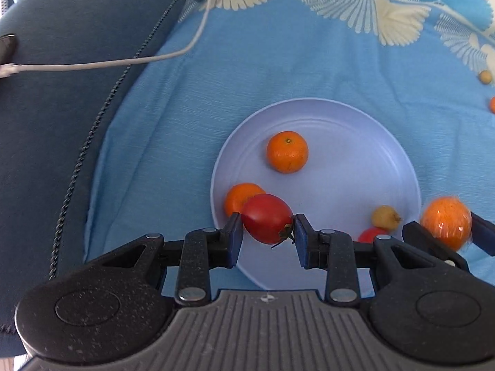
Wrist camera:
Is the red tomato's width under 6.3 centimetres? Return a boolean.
True
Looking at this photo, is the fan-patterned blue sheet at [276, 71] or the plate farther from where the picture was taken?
The fan-patterned blue sheet.
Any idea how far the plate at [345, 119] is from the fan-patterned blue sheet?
10.5 centimetres.
